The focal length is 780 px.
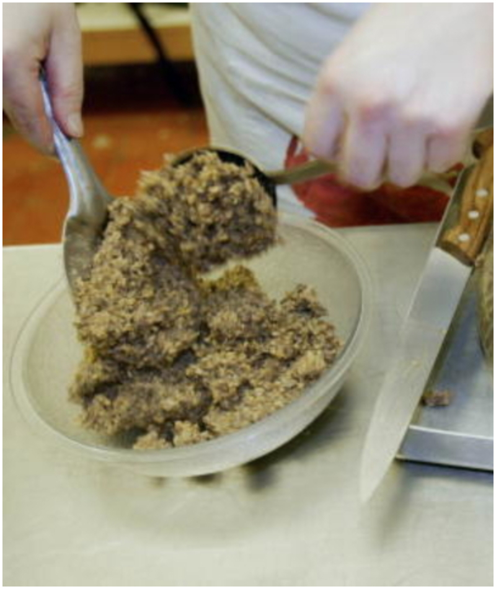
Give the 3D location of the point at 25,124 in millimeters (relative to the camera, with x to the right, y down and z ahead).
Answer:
(-194, -148, 682)

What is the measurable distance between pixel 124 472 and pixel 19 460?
11 centimetres

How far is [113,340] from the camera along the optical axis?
617 mm

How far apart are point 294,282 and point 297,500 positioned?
0.20 m

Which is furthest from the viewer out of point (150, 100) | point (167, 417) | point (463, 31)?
point (150, 100)

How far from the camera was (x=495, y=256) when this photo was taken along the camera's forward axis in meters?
0.62

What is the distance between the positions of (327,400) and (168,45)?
173 cm

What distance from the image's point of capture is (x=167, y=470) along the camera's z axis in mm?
593

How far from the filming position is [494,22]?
0.50 m

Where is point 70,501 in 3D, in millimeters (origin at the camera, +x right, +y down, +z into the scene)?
(-150, 175, 659)

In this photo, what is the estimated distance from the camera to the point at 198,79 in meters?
2.27

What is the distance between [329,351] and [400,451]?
0.09m

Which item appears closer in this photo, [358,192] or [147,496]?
[147,496]

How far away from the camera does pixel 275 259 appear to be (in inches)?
28.8

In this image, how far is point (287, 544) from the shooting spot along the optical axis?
1.96 ft

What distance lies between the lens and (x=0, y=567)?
626mm

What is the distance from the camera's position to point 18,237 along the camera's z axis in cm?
184

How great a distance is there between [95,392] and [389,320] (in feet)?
0.94

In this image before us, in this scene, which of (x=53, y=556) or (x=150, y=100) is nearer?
(x=53, y=556)

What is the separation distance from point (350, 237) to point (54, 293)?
0.32 meters

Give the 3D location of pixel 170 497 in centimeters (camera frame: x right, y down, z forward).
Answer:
(-6, 17, 64)

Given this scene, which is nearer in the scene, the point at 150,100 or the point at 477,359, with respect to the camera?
the point at 477,359

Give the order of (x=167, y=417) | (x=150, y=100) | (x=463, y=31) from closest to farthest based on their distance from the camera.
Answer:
(x=463, y=31), (x=167, y=417), (x=150, y=100)
